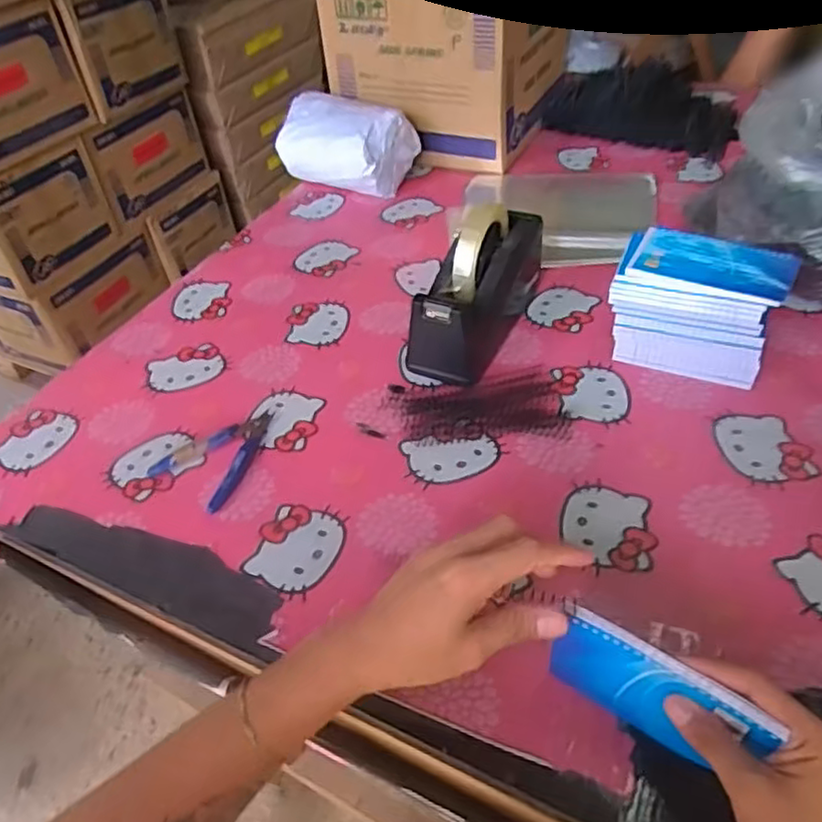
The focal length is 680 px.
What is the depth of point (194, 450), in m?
0.63
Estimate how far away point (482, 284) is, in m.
0.66
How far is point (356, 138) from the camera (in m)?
0.93
